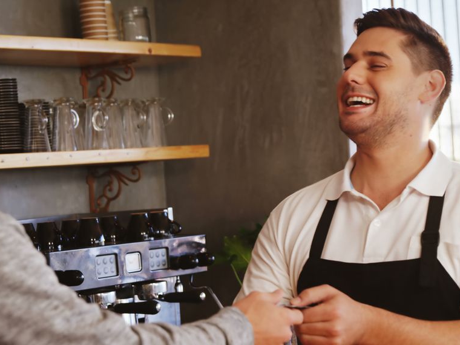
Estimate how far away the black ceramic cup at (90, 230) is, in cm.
246.7
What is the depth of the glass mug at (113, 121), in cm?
284.6
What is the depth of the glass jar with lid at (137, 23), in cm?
298.4
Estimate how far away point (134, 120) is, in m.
2.900
